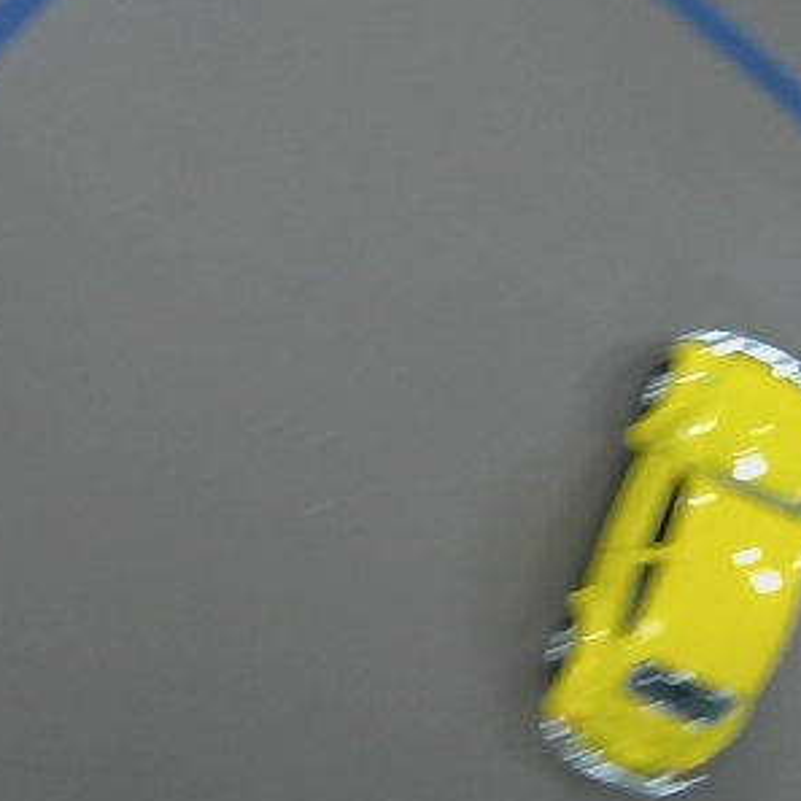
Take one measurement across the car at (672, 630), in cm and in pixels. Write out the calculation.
Physical span ≈ 11.9 cm
Edge pixels: (616, 784), (776, 349)
Apparent span = sqrt((776 - 616)^2 + (784 - 349)^2) = 463 px
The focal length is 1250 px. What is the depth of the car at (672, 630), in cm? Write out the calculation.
Depth = focal length * physical span / apparent span = 1250 * 11.9 / 463 = 32.1 cm
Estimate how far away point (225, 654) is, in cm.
29.9
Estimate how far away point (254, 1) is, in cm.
32.4
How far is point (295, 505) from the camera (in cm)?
30.7
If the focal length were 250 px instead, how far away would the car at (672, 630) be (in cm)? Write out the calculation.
Depth = focal length * physical span / apparent span = 250 * 11.9 / 463 = 6.4 cm
